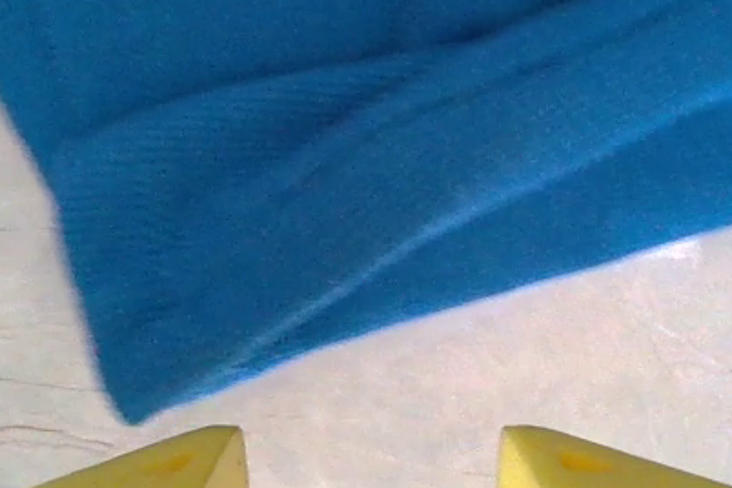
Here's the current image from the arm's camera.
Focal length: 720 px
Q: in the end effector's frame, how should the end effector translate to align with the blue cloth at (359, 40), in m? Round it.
It needs 0.00 metres left and 0.04 metres up.
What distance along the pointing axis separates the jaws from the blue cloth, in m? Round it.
0.06 metres more.
